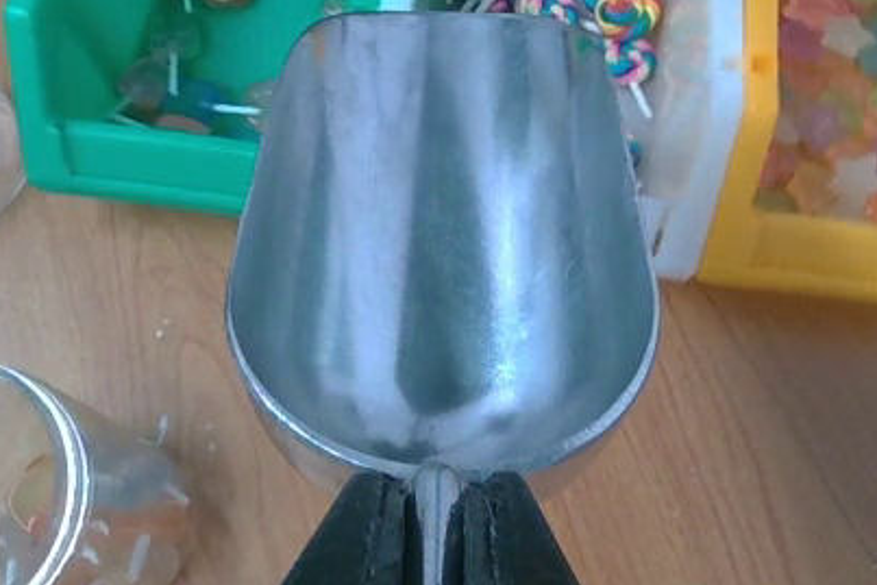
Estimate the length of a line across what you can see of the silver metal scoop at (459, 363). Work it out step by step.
Physical size ≈ 5.0 cm
Opposite edges: (257, 406), (657, 322)
Apparent size = √((657 - 257)² + (406 - 322)²) = 409 px
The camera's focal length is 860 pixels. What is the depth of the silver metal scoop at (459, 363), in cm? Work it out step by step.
Distance = focal length × physical size / apparent size = 860 × 5.0 / 409 = 10.5 cm
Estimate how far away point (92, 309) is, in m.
0.321
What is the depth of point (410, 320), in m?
0.108
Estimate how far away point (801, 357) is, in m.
0.319
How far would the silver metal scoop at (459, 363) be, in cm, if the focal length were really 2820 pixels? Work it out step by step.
Distance = focal length × physical size / apparent size = 2820 × 5.0 / 409 = 34.5 cm
